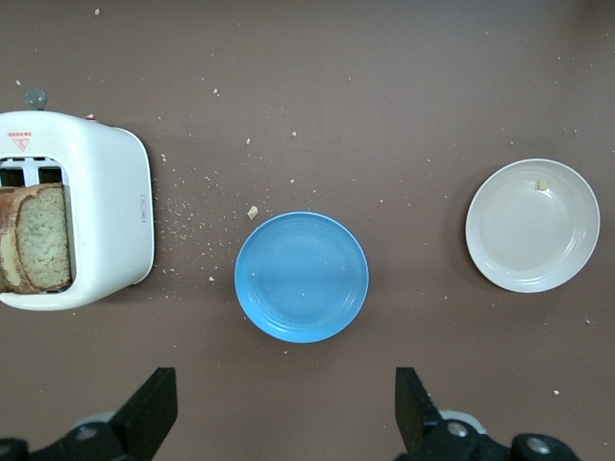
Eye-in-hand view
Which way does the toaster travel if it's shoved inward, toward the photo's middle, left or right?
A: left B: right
B: right
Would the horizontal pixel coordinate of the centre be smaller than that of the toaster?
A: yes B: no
B: no
